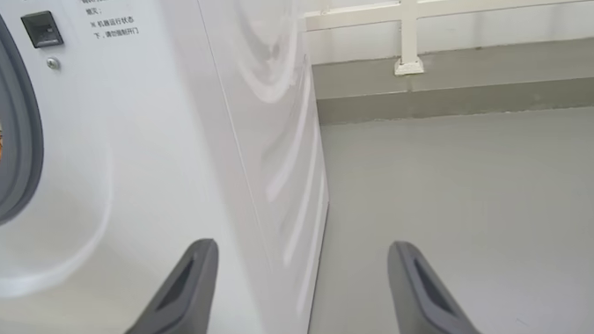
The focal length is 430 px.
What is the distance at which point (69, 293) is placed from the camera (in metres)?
0.366

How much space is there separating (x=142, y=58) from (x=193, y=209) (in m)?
0.105

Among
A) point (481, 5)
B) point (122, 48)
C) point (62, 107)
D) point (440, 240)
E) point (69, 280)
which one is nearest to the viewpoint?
point (122, 48)

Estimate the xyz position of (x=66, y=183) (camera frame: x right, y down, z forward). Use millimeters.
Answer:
(-172, 12, 320)

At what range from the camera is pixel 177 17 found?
23.3 centimetres

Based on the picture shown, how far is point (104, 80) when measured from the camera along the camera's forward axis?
24.7 cm

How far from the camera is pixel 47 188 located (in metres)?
0.328

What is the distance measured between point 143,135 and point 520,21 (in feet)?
3.192

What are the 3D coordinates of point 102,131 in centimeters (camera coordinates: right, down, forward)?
(-12.2, -2.2, 27.2)

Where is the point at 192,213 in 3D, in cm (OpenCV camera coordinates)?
(-7.1, 3.2, 29.4)

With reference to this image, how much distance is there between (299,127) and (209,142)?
0.250 meters

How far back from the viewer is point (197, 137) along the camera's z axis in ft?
0.855

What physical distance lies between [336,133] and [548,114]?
1.357 feet

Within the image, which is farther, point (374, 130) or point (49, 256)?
point (374, 130)

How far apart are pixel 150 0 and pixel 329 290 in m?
0.457

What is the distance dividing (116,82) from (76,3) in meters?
0.045

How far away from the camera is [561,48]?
0.957m

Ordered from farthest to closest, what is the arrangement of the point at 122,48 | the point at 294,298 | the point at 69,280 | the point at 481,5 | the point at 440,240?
the point at 481,5, the point at 440,240, the point at 294,298, the point at 69,280, the point at 122,48

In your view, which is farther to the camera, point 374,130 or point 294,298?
point 374,130

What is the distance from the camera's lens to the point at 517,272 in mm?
556

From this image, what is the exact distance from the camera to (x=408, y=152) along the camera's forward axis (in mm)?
819

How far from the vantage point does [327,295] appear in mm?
577

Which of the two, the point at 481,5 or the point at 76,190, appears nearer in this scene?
the point at 76,190
